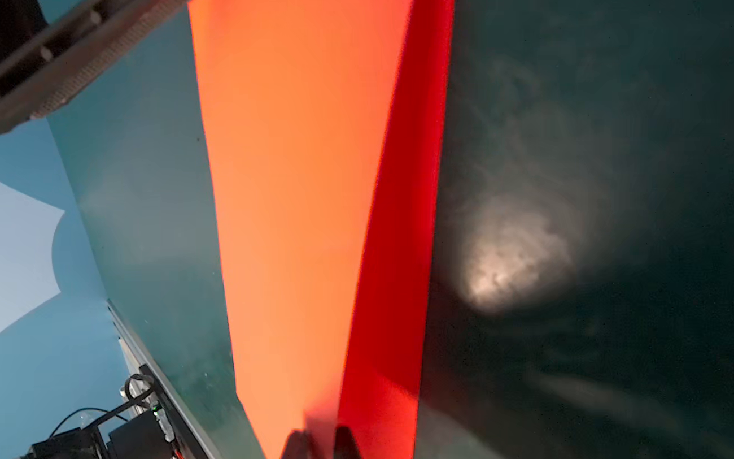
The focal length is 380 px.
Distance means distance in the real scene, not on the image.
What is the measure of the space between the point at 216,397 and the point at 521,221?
257 millimetres

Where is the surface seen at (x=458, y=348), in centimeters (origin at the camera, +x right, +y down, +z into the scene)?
(1.9, 2.5, 8.8)

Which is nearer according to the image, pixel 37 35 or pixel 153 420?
pixel 37 35

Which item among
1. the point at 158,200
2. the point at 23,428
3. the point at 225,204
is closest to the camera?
the point at 225,204

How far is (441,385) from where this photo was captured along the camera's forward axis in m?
0.095

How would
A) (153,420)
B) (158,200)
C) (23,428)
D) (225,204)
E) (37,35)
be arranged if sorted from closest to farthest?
(37,35)
(225,204)
(158,200)
(153,420)
(23,428)

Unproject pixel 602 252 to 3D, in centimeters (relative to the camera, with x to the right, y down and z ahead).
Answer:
(3.4, 0.3, 6.3)

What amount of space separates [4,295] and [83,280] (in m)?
0.111

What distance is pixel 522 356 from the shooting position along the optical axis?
7.8 cm

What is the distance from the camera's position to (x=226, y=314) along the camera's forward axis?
18.6cm

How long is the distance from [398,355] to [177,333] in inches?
9.98

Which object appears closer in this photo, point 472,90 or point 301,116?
point 472,90

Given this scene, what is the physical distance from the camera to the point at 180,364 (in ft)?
1.041

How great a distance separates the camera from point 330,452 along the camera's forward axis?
90 mm

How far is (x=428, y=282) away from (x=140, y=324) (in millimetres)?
435

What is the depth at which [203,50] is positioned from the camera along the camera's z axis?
0.114 metres

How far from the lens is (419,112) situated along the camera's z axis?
73 millimetres

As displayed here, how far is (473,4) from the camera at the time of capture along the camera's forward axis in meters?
0.064

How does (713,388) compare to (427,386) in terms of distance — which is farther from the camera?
(427,386)

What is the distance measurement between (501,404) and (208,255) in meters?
0.145

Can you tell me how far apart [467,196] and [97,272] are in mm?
738

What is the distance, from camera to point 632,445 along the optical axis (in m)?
0.069

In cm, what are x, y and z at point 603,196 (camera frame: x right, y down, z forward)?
(3.3, -0.4, 6.1)
